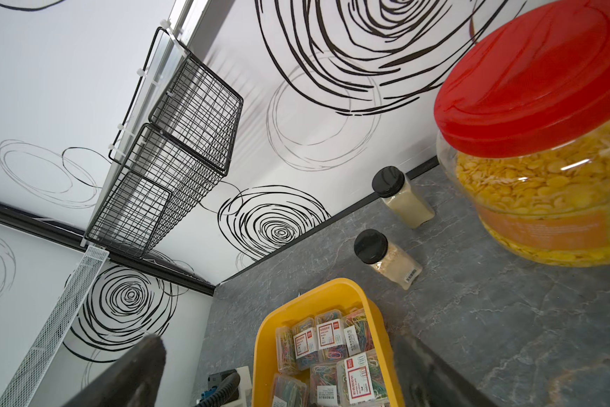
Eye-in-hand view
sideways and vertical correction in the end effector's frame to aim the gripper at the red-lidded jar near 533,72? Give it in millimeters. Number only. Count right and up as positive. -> (163, 94)
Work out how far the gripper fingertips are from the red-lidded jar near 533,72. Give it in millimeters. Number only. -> 219
